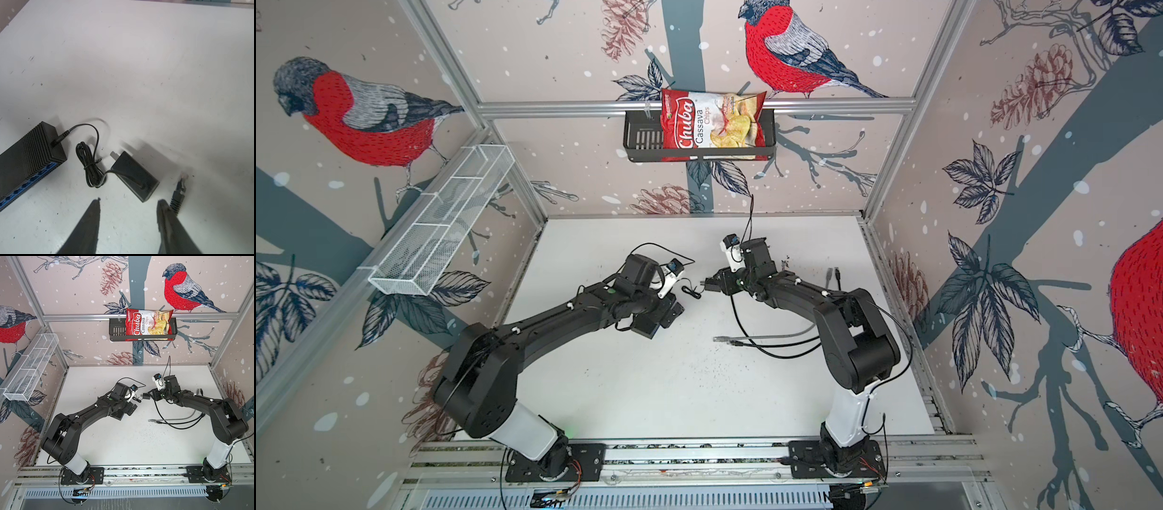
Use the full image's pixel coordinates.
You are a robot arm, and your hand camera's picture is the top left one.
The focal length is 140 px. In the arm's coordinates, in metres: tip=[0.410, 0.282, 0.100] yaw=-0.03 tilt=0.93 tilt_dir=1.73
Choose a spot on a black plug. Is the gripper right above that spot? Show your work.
Black plug: pixel (179, 191)
Spot straight below the gripper: (141, 202)
Offset right in the picture ≈ 0.039 m
Offset up in the picture ≈ 0.009 m
Picture right, in the arm's axes = (cos(yaw), sin(yaw)) = (cos(-0.03), sin(-0.03)) = (1.000, -0.030)
Picture up, in the arm's axes = (-sin(yaw), cos(yaw)) = (0.030, 1.000)
Move = offset right · picture right + offset up · picture up = 0.039 · (1.000, -0.030) + 0.009 · (0.030, 1.000) = (0.039, 0.008) m
Target = tip + move = (0.410, 0.282) + (0.039, 0.008) = (0.449, 0.290) m
Length of the move = √(0.039² + 0.008²) = 0.040 m
Lined up (within 0.02 m)? 0.040 ≥ 0.02, so no
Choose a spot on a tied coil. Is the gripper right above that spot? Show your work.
Tied coil: pixel (88, 167)
Spot straight below the gripper: (141, 202)
Offset right in the picture ≈ -0.073 m
Offset up in the picture ≈ 0.039 m
Picture right, in the arm's axes = (cos(yaw), sin(yaw)) = (cos(-0.03), sin(-0.03)) = (1.000, -0.030)
Picture up, in the arm's axes = (-sin(yaw), cos(yaw)) = (0.030, 1.000)
Move = offset right · picture right + offset up · picture up = -0.073 · (1.000, -0.030) + 0.039 · (0.030, 1.000) = (-0.072, 0.041) m
Target = tip + move = (0.410, 0.282) + (-0.072, 0.041) = (0.338, 0.323) m
Length of the move = √((-0.072)² + 0.041²) = 0.083 m
Lined up (within 0.02 m)? 0.083 ≥ 0.02, so no
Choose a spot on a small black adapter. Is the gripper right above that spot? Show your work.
Small black adapter: pixel (135, 176)
Spot straight below the gripper: (141, 202)
Offset right in the picture ≈ -0.005 m
Offset up in the picture ≈ 0.024 m
Picture right, in the arm's axes = (cos(yaw), sin(yaw)) = (cos(-0.03), sin(-0.03)) = (1.000, -0.030)
Picture up, in the arm's axes = (-sin(yaw), cos(yaw)) = (0.030, 1.000)
Move = offset right · picture right + offset up · picture up = -0.005 · (1.000, -0.030) + 0.024 · (0.030, 1.000) = (-0.004, 0.024) m
Target = tip + move = (0.410, 0.282) + (-0.004, 0.024) = (0.406, 0.306) m
Length of the move = √((-0.004)² + 0.024²) = 0.024 m
Lined up (within 0.02 m)? 0.024 ≥ 0.02, so no
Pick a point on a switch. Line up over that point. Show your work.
Switch: pixel (14, 171)
Spot straight below the gripper: (141, 202)
Offset right in the picture ≈ -0.187 m
Offset up in the picture ≈ 0.037 m
Picture right, in the arm's axes = (cos(yaw), sin(yaw)) = (cos(-0.03), sin(-0.03)) = (1.000, -0.030)
Picture up, in the arm's axes = (-sin(yaw), cos(yaw)) = (0.030, 1.000)
Move = offset right · picture right + offset up · picture up = -0.187 · (1.000, -0.030) + 0.037 · (0.030, 1.000) = (-0.186, 0.043) m
Target = tip + move = (0.410, 0.282) + (-0.186, 0.043) = (0.224, 0.325) m
Length of the move = √((-0.186)² + 0.043²) = 0.191 m
Lined up to begin with (within 0.02 m)? 0.191 ≥ 0.02, so no
